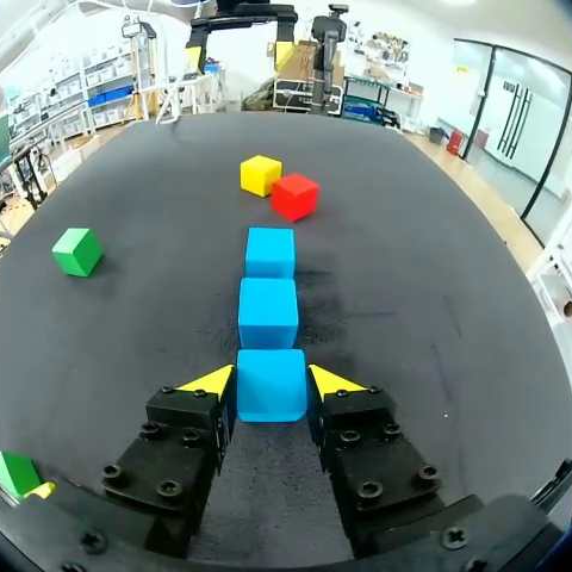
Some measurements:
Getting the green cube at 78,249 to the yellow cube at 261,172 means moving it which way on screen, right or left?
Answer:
right
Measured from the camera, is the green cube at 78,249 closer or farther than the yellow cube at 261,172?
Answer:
closer
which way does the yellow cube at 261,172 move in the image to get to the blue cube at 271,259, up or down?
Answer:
down
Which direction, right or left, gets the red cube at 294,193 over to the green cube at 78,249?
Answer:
left
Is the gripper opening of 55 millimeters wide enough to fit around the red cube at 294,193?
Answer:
Yes
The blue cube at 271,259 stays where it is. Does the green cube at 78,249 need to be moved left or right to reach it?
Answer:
right
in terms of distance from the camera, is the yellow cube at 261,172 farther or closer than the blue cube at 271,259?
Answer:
farther
